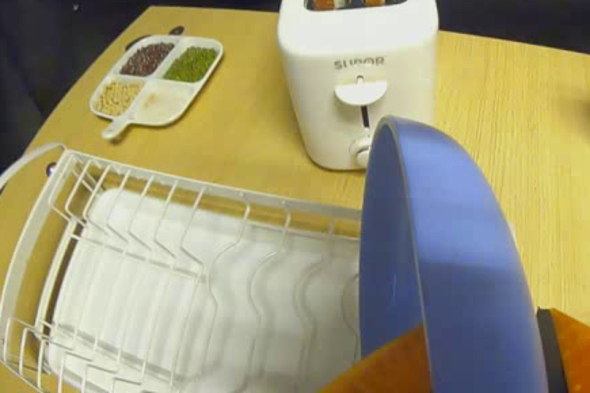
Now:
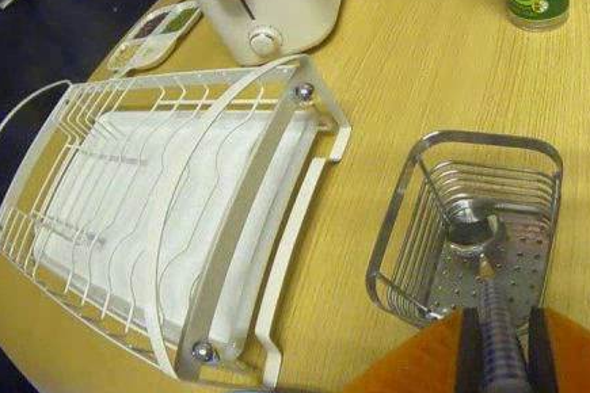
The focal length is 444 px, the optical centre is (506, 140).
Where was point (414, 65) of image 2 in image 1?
[536, 199]
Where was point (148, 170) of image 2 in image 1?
[221, 295]
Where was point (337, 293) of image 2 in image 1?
out of view
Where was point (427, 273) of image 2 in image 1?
out of view
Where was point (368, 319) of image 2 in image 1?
out of view
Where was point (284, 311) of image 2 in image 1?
out of view
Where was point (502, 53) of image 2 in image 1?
out of view
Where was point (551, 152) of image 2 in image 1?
out of view
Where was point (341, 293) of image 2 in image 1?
out of view
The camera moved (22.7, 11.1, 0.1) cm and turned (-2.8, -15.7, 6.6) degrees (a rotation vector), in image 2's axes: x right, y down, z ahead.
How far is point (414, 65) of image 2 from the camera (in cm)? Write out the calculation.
In image 1: (536, 199)
Lens distortion: too large to triangulate
Estimated depth ≈ 38.9 cm
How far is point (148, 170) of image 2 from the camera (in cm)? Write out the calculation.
In image 1: (221, 295)
Lens distortion: too large to triangulate
Estimated depth ≈ 32.9 cm
